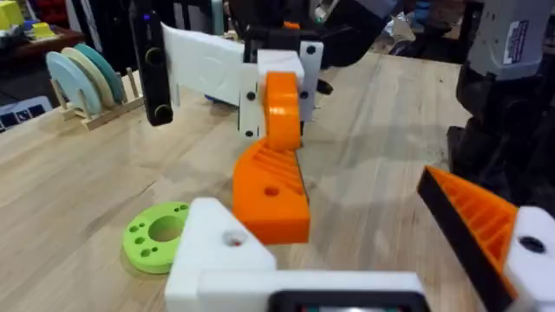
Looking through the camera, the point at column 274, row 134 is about 7.4 inches away.
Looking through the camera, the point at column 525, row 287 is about 4.7 inches away.
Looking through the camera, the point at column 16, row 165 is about 18.2 inches away.
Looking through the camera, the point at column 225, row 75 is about 11.7 inches away.
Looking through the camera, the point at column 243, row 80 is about 10.3 inches away.
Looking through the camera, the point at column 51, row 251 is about 13.4 inches away.
